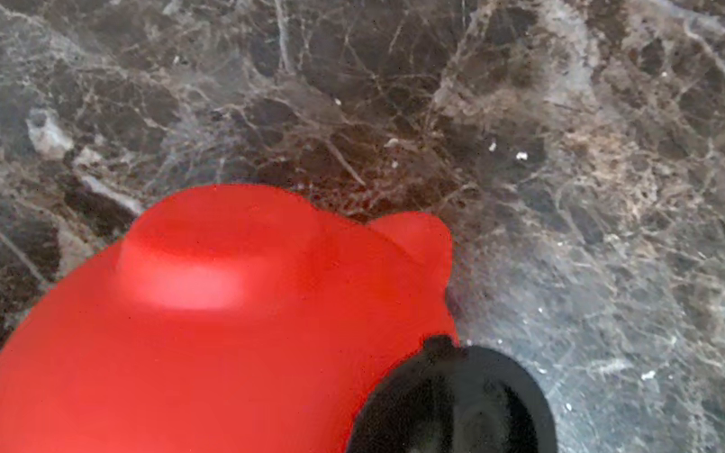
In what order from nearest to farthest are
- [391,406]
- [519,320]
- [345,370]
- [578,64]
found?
[391,406] < [345,370] < [578,64] < [519,320]

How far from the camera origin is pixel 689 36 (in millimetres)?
159

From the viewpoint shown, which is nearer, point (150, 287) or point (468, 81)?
point (150, 287)

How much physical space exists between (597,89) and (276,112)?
99mm

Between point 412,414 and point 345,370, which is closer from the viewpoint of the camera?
point 412,414

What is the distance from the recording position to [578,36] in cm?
16.6

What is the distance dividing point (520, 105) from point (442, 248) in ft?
0.150

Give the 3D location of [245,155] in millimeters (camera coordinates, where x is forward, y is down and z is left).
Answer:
(197, -22, 35)

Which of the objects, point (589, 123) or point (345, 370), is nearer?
point (345, 370)

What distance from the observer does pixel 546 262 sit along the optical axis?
18.5 centimetres

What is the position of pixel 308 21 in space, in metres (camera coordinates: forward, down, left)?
(0.183, -0.059, 0.016)

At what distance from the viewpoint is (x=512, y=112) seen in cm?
17.6

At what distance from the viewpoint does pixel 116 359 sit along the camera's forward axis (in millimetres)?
119

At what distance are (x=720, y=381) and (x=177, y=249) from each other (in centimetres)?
16.1

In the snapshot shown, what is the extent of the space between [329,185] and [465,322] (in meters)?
0.058

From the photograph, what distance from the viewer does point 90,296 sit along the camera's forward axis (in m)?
0.128

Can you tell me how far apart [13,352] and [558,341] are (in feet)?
0.458

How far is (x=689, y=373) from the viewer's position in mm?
184

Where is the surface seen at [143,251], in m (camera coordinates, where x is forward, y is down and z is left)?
(0.123, 0.003, 0.040)

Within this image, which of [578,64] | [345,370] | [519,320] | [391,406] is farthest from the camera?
[519,320]

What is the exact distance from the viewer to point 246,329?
0.395ft

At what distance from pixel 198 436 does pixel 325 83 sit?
0.342 ft

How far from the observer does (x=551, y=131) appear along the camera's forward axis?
6.88 inches
